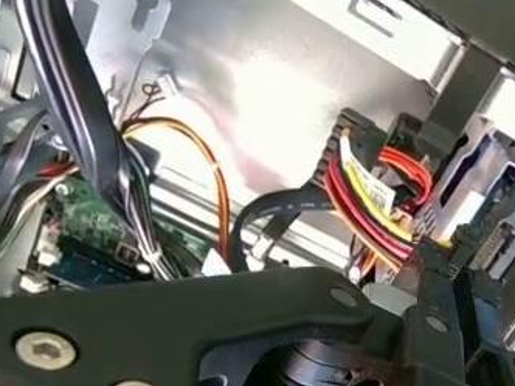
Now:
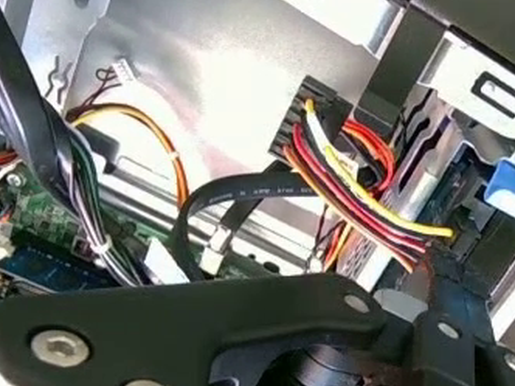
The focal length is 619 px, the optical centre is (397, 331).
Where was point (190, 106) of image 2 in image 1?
[229, 118]
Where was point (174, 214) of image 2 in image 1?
[214, 223]
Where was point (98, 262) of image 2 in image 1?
[141, 268]
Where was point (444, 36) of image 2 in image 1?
[500, 71]
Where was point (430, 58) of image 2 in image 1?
[486, 91]
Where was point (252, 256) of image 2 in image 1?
[285, 262]
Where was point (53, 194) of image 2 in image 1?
[110, 206]
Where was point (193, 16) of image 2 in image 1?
[235, 33]
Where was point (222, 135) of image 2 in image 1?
[260, 146]
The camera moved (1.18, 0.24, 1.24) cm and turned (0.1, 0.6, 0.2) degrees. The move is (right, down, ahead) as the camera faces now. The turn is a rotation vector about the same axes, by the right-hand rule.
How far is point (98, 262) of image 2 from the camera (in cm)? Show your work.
In image 1: (141, 268)
Lens distortion: small
Corrected for the turn = (141, 268) rotated by (-0.1, -0.6, -0.2) degrees = (133, 270)
Parallax in x = 133 - 98 = 35 px
Pixels from centre = 133 - 397 = -264 px
Depth = (focal length * move right - pixels from centre * move ahead) / parallax = (619 * 1.18 - (-264) * 1.24) / 35 = (730.42 - (-327.36)) / 35 = 1057.78 / 35 = 30.2 cm
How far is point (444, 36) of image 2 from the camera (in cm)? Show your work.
In image 1: (500, 71)
Lens distortion: small
Corrected for the turn = (500, 71) rotated by (-0.1, -0.6, -0.2) degrees = (492, 72)
Parallax in x = 492 - 444 = 48 px
Pixels from centre = 492 - 397 = 95 px
Depth = (focal length * move right - pixels from centre * move ahead) / parallax = (619 * 1.18 - 95 * 1.24) / 48 = (730.42 - 117.8) / 48 = 612.62 / 48 = 12.8 cm
